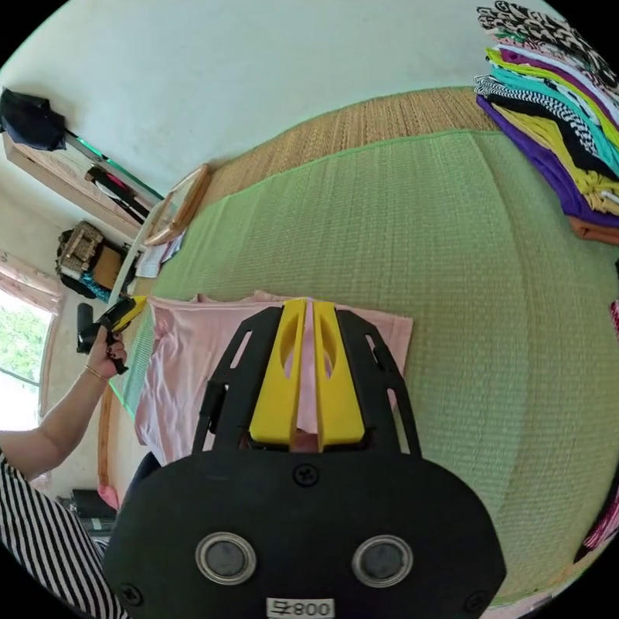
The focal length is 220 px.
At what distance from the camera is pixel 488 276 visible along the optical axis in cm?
23.8

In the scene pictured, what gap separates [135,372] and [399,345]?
92.4cm

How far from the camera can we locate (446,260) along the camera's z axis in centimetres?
27.9

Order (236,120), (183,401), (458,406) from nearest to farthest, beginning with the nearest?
(458,406), (183,401), (236,120)

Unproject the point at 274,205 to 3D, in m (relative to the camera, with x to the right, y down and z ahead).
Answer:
(-0.094, -0.281, 0.541)

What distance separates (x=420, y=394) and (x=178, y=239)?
1034 millimetres

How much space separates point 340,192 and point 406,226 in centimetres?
18.5

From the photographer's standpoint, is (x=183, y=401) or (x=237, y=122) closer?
(x=183, y=401)

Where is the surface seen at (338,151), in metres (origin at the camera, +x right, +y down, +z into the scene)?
(0.080, -0.429, 0.494)

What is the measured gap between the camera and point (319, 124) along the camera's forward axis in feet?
1.953

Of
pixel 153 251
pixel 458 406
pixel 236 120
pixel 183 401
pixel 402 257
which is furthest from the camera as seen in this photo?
pixel 153 251

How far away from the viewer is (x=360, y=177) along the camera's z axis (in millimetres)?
422

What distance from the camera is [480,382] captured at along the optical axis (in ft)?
0.682

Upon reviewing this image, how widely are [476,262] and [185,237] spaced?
987mm

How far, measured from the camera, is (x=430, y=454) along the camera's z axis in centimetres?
20.8

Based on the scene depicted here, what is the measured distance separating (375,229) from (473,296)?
0.200 meters

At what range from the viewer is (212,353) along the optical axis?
18.01 inches

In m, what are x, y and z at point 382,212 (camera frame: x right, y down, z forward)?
(0.135, -0.180, 0.365)

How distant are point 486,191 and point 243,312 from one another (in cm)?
52.6

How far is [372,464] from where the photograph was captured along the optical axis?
1.87 inches

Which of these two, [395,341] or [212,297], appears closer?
[395,341]

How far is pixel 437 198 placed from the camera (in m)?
0.315

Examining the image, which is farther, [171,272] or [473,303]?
[171,272]
